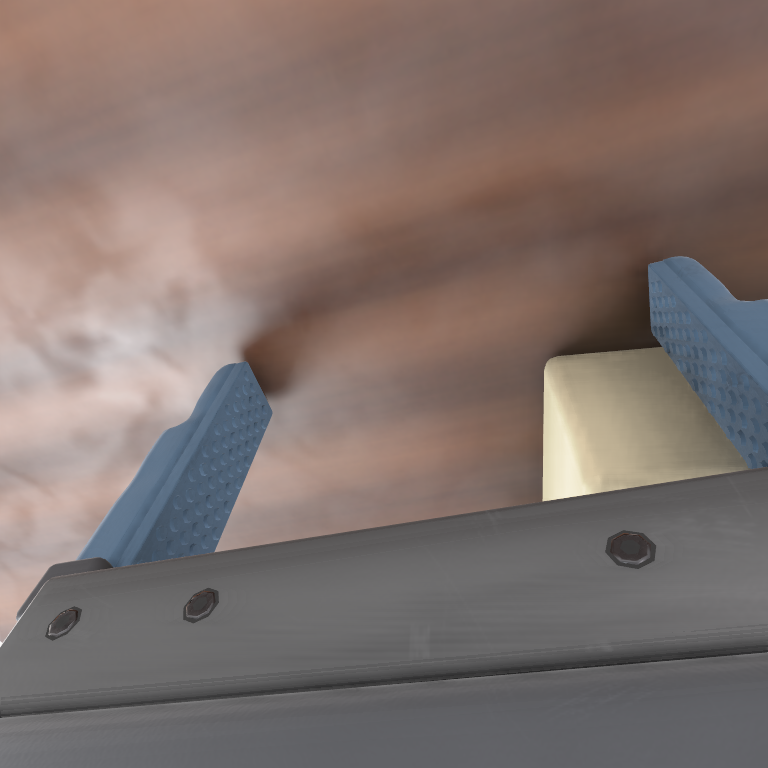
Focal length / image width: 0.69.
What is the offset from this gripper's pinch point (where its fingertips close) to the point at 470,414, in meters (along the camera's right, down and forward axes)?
(0.012, 0.020, 0.019)

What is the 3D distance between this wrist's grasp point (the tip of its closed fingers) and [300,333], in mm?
41

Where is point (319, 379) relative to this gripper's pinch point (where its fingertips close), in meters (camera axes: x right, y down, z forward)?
(-0.036, 0.009, 0.016)

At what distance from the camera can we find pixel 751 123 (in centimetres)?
12.1

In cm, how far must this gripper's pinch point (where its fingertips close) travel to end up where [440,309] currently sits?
1.0

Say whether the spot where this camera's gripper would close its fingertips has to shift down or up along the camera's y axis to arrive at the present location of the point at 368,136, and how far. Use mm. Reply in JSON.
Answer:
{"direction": "up", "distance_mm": 48}

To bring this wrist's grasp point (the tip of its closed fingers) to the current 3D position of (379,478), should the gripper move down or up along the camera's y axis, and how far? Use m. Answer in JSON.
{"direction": "down", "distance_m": 0.044}

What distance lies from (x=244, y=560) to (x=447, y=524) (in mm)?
27

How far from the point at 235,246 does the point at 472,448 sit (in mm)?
96

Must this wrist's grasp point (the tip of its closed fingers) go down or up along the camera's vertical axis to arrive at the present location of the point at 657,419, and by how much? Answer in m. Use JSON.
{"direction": "down", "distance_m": 0.019}

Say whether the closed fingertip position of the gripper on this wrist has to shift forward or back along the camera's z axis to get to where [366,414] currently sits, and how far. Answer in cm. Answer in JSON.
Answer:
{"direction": "forward", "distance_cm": 2.2}

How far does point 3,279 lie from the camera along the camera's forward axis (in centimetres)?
15.7

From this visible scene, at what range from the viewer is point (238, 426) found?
0.479 ft

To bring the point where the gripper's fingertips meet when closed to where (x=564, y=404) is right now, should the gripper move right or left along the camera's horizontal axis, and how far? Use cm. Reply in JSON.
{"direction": "right", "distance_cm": 3.0}

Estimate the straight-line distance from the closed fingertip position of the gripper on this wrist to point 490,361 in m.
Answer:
0.018

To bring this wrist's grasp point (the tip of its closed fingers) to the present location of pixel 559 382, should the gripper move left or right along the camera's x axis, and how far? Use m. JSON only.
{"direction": "right", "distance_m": 0.031}

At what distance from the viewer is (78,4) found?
0.388 feet

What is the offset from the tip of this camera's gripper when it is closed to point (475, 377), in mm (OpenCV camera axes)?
(12, 9, 11)

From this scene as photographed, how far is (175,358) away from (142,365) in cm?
1.2

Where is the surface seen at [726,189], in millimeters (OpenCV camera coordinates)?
(82, -47, 129)
